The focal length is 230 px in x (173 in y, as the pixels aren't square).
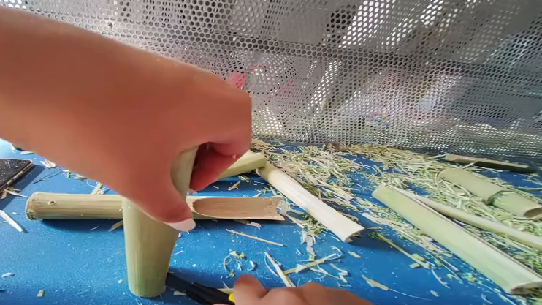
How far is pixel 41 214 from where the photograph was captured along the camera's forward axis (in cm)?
16.1

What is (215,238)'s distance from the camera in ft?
0.773

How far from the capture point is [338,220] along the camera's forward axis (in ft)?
0.992

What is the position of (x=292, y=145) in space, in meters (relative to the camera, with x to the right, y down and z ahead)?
(0.049, -0.022, 0.647)

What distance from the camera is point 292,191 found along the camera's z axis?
35.6 centimetres

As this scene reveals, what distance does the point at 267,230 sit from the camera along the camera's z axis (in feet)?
0.908

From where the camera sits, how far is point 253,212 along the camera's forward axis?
0.293 metres

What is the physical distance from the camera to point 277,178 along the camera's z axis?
1.243ft

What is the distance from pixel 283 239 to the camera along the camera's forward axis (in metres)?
0.269

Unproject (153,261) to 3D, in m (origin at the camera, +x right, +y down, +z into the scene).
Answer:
(-0.069, 0.090, 0.122)

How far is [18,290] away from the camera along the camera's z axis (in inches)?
4.31

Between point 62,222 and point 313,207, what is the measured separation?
299mm

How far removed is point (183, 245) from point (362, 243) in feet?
0.699

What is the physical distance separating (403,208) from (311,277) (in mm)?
236

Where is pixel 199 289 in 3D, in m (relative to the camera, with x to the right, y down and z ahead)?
(-0.045, 0.125, 0.143)
